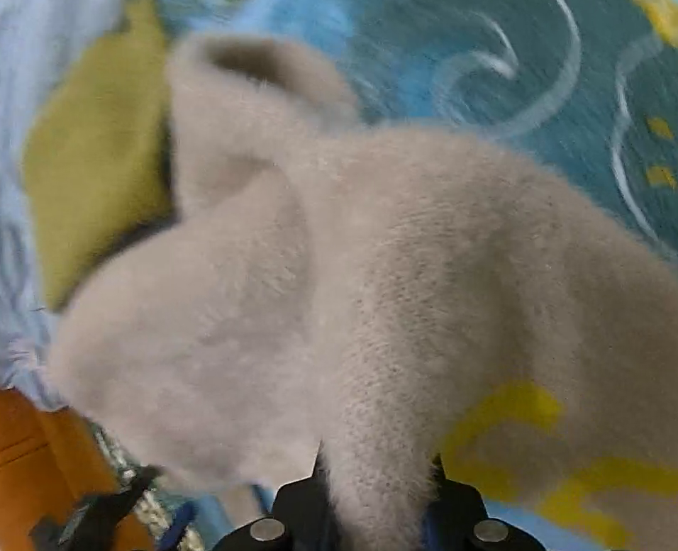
in the picture how much farther away pixel (599, 371) is than pixel (390, 478)
Roughly is fine.
About 3 cm further away.

What's the z-distance of pixel (671, 338) from the camera? Roughly is fine.
11 cm from the camera.

Tell me the distance from the viewpoint to pixel (367, 495). Roughly is fine.
Estimated at 9 cm.

does pixel (542, 15) sit further than 5 cm away from the lens
Answer yes or no.
yes

What is the Euclidean distance between pixel (599, 371) and pixel (53, 181)? Roughly is fine.
Approximately 43 cm.

Say which is nearer to the lens: pixel (628, 336) or pixel (53, 181).
Pixel (628, 336) is nearer.

I'm wondering how far pixel (628, 336) is from pixel (367, 495). Roughly is fine.
About 10 cm.

